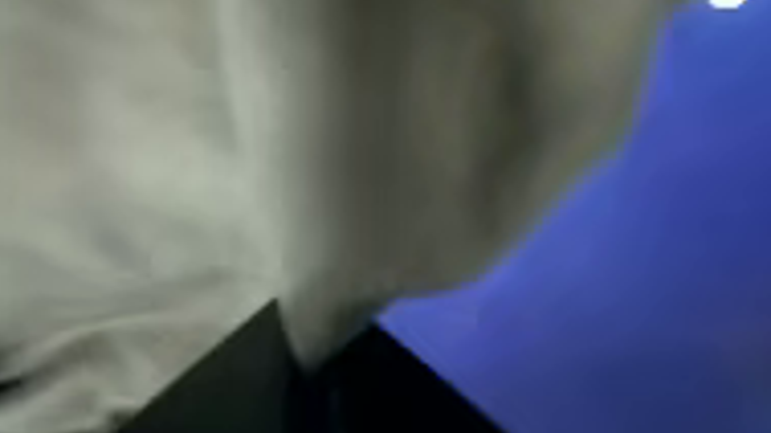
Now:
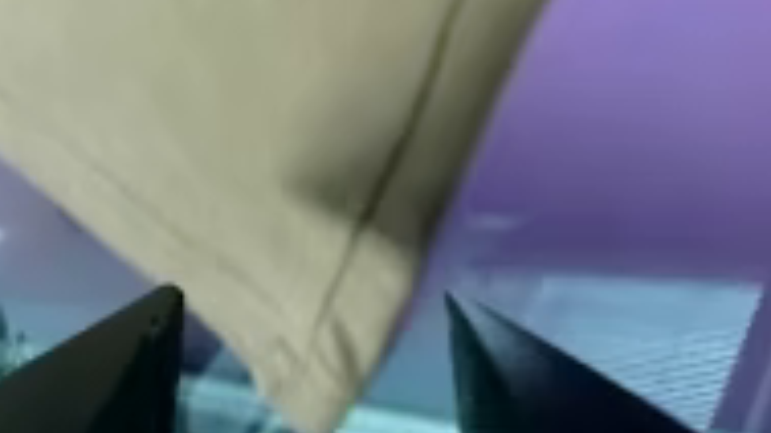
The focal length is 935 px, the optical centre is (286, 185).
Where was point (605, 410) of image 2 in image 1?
on the gripper
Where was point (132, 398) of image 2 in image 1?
on the gripper
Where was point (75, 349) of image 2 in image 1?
on the gripper
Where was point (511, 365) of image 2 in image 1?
on the gripper
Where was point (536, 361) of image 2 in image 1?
on the gripper
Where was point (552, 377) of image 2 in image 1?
on the gripper
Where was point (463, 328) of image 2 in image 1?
on the gripper
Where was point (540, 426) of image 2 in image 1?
on the gripper
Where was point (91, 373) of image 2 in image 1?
on the gripper
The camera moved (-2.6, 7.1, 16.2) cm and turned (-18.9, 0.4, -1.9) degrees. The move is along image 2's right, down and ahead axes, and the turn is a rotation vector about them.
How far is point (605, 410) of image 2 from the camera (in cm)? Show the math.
Match in image 1: it moves with the camera, so can't triangulate
Depth by eye ≈ 11.7 cm
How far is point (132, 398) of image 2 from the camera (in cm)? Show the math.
Match in image 1: it moves with the camera, so can't triangulate
Depth by eye ≈ 13.6 cm
